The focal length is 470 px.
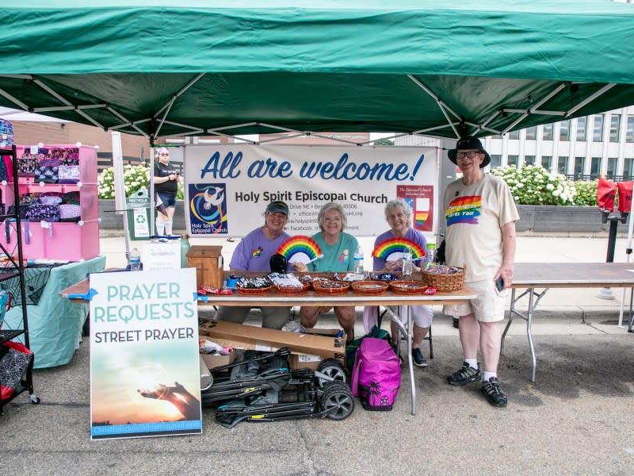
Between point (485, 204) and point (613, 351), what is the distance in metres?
2.40

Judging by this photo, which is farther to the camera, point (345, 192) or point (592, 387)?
point (345, 192)

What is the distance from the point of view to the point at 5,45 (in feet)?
7.10

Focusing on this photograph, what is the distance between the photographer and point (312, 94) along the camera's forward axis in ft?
12.5

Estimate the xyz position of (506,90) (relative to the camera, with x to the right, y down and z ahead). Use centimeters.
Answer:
(143, -111, 355)

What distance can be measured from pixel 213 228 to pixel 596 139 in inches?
1226

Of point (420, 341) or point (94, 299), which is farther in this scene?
point (420, 341)

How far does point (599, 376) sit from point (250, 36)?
379cm

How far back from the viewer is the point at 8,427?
306 cm

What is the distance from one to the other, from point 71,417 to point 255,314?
8.78 feet

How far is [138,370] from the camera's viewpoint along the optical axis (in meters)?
2.94

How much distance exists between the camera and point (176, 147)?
200 inches

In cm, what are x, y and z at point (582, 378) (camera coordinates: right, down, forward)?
(220, 116, 388)

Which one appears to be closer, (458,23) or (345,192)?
(458,23)

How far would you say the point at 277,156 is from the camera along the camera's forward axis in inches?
194

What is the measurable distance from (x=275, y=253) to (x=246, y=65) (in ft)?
6.84

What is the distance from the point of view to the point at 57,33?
2.17 meters

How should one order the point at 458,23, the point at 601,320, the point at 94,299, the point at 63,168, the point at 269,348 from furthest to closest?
the point at 601,320 > the point at 63,168 > the point at 269,348 > the point at 94,299 > the point at 458,23

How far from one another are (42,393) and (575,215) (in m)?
11.6

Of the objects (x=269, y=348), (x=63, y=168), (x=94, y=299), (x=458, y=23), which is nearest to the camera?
(x=458, y=23)

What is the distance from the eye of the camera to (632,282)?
3.65m

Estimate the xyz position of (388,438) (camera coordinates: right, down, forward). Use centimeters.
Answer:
(45, 124, 293)

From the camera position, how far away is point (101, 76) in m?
3.14
